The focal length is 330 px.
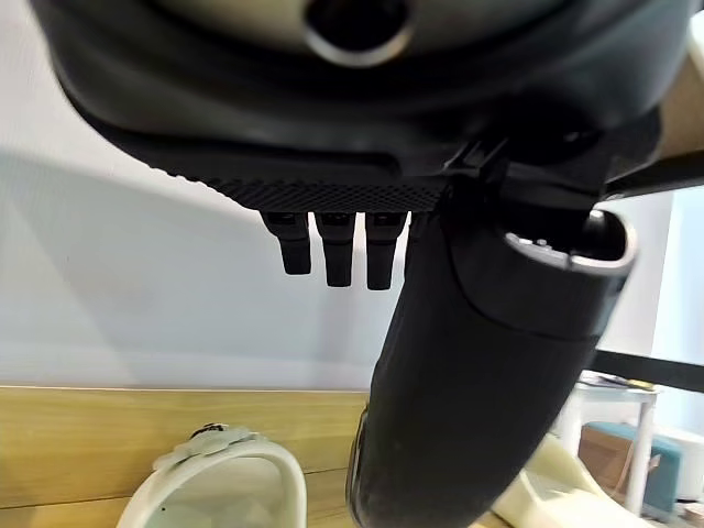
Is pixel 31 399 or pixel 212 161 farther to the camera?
pixel 31 399

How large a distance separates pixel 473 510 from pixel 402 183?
7.8 centimetres

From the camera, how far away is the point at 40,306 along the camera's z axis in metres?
0.25

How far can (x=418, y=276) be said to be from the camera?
65mm

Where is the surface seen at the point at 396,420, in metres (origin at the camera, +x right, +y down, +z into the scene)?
(0.007, 0.032, 0.076)

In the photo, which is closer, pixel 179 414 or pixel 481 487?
pixel 481 487

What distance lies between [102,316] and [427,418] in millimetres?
301

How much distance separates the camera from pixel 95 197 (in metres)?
0.26

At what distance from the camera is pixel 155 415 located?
0.26 meters

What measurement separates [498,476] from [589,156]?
6.6 centimetres

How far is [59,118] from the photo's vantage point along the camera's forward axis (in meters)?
0.25

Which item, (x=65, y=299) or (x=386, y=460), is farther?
(x=65, y=299)

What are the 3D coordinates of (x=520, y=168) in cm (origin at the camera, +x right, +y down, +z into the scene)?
(2.5, -1.8, 5.4)

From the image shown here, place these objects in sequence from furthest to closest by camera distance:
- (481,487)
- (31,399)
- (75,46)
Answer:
(31,399)
(481,487)
(75,46)

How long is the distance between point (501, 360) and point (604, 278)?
22 mm

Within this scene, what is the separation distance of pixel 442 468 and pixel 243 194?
0.08 m

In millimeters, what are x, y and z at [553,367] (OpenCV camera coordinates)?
(34, 16, 60)

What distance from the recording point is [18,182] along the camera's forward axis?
23.8 cm

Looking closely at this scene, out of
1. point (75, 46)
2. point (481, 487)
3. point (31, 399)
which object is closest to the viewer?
point (75, 46)

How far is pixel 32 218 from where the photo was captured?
0.24m

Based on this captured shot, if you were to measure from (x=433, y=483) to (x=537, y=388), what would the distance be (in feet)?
0.11

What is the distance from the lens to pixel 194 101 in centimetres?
5.4

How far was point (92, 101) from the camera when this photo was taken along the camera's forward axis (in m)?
0.06
